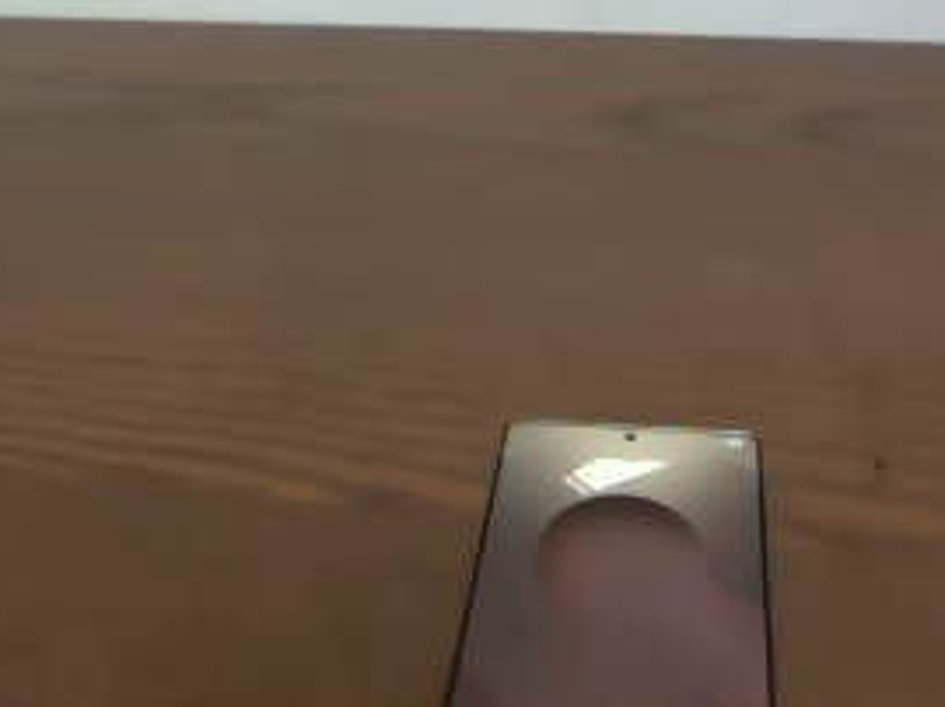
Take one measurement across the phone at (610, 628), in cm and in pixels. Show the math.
Physical size ≈ 7.6 cm
Edge pixels: (463, 628), (768, 628)
Size in pixels = 768 − 463 = 305 px
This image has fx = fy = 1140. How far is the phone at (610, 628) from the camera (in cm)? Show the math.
Distance = focal length × physical size / size in pixels = 1140 × 7.6 / 305 = 28.4 cm
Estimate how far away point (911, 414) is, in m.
0.354
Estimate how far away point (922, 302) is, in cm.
40.3
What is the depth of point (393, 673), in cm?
28.2
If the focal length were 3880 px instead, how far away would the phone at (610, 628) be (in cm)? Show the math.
Distance = focal length × physical size / size in pixels = 3880 × 7.6 / 305 = 96.7 cm
